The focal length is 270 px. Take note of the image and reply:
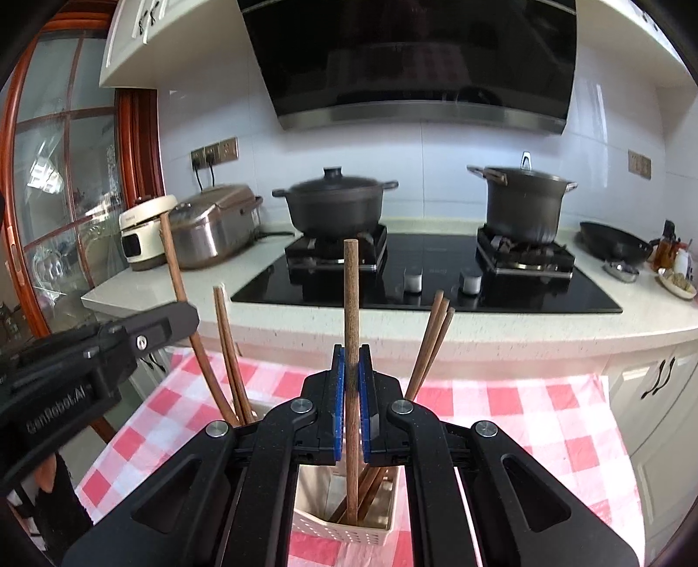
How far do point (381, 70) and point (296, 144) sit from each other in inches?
16.05

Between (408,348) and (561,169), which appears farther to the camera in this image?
(561,169)

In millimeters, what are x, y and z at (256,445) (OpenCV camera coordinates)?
(-26, 42, 61)

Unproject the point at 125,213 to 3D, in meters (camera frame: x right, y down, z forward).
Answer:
(-0.789, -0.261, 0.672)

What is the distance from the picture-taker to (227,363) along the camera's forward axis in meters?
0.205

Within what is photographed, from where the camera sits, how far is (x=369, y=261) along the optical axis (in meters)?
0.571

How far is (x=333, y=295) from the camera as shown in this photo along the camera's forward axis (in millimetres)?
484

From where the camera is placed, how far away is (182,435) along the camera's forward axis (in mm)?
311

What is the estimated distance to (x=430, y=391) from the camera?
383mm

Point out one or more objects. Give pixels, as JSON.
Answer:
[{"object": "white holder", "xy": [344, 530]}]

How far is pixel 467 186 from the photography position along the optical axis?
2.559 feet

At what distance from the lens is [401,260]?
60.9cm

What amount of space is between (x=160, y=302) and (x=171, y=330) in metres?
0.557

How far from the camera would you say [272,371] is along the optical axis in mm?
450

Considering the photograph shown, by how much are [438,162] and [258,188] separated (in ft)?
2.161

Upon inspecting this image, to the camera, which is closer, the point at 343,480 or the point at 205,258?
the point at 343,480

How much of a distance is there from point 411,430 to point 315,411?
0.098 feet

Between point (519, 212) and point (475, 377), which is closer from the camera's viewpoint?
point (475, 377)
